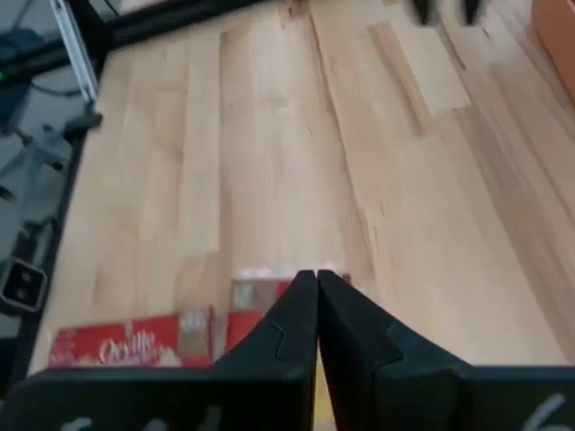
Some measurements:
**Estimate the real-world distance between pixel (x=48, y=127) and pixel (x=513, y=117).
Options: 1.997 meters | 4.306 meters**
1.997 meters

**What's the camera's distance to pixel (x=500, y=168)?
Options: 0.342 meters | 0.087 meters | 0.679 meters | 0.173 meters**
0.342 meters

**For this image, determine the depth of pixel (x=504, y=184).
Options: 0.332 meters | 0.192 meters**
0.332 meters

**Need the closer of pixel (x=374, y=327) and pixel (x=477, y=346) to the camera.
Options: pixel (x=477, y=346) | pixel (x=374, y=327)**
pixel (x=374, y=327)

**Depth of pixel (x=48, y=127) from the viewer?
Options: 0.656 meters | 1.089 meters | 1.807 meters | 2.999 meters**
1.807 meters

**Pixel (x=513, y=117) is how far from the camera?
Options: 0.367 meters | 0.069 meters | 0.120 meters | 0.210 meters**
0.367 meters

**In this photo, does pixel (x=122, y=298) lie less than 0.9 meters from the point the shot was taken from?
Options: Yes | No**
Yes

